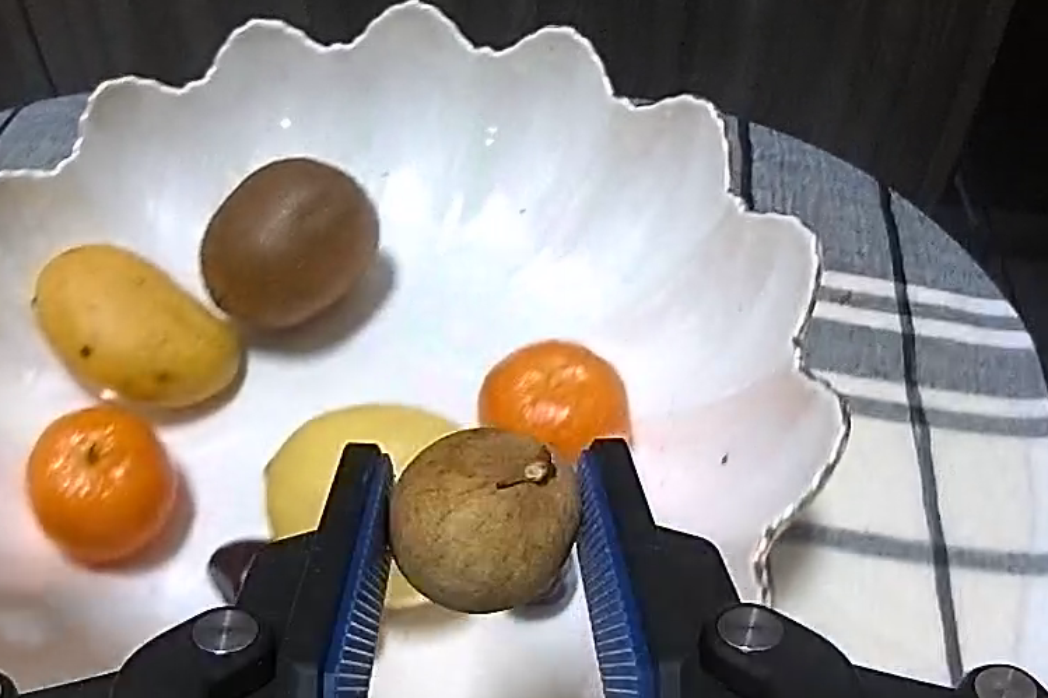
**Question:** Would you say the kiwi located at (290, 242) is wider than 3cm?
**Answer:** Yes.

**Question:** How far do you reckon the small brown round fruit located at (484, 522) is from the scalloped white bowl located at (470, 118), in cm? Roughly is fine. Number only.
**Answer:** 23

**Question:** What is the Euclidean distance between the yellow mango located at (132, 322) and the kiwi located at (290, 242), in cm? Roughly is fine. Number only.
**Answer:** 6

